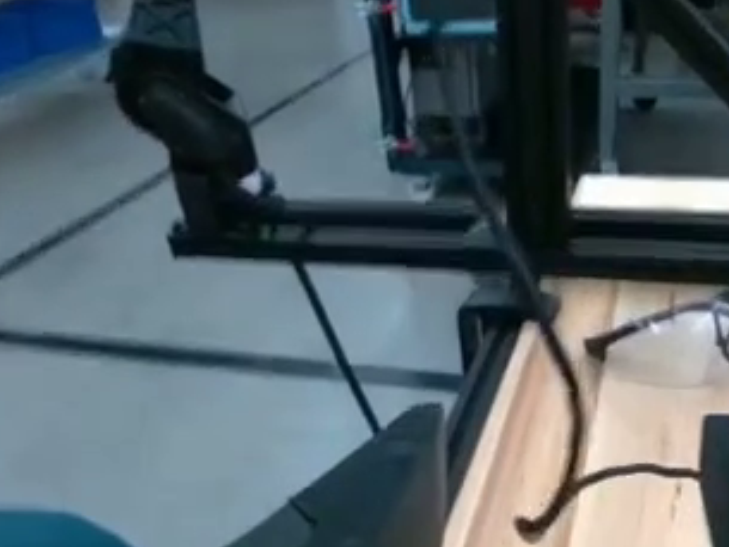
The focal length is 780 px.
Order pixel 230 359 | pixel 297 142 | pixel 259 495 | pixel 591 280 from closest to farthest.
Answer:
pixel 591 280
pixel 259 495
pixel 230 359
pixel 297 142

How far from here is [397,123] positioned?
8.340 ft

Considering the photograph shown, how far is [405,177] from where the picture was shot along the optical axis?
8.804ft

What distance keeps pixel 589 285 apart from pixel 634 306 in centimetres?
3.9

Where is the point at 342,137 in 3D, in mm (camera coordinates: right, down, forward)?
(-70, -544, 3201)

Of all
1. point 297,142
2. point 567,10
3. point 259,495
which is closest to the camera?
point 567,10

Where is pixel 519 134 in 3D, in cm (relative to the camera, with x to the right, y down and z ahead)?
(9.5, -8.4, 46.3)

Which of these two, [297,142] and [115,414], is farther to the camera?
[297,142]

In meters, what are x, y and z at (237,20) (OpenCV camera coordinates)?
(-0.831, -1.733, 5.624)

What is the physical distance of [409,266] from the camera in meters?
0.541

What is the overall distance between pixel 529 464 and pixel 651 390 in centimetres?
8.3

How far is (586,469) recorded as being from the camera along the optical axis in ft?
1.111

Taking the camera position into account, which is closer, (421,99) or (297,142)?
(421,99)

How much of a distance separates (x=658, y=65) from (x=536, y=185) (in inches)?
92.17

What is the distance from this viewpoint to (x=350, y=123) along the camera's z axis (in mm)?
3389

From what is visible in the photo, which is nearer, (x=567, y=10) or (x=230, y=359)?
(x=567, y=10)

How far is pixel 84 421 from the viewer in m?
1.765

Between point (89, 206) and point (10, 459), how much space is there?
4.594 feet

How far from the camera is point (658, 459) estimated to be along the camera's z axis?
33.5cm

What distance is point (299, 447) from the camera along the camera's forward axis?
1.567 meters

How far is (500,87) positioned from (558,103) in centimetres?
3.6

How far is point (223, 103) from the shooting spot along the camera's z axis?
0.568m

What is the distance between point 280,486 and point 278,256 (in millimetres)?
990
